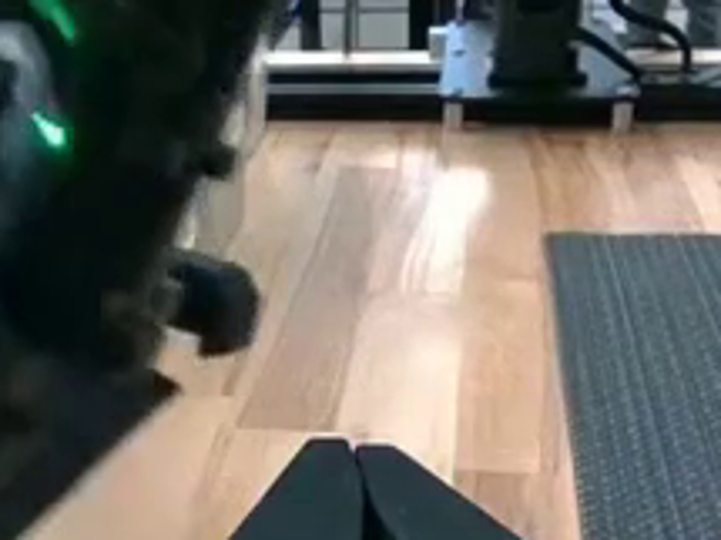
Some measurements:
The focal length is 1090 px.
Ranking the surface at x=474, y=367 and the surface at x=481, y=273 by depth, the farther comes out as the surface at x=481, y=273.
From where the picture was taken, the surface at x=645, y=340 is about 47.5 centimeters away.
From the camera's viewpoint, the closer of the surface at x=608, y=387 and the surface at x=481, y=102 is the surface at x=608, y=387.
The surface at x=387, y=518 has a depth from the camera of 8.7 centimeters.
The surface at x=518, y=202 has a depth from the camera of 62.0 centimeters.
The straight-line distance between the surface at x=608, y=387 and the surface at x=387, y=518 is 36.8 centimeters.
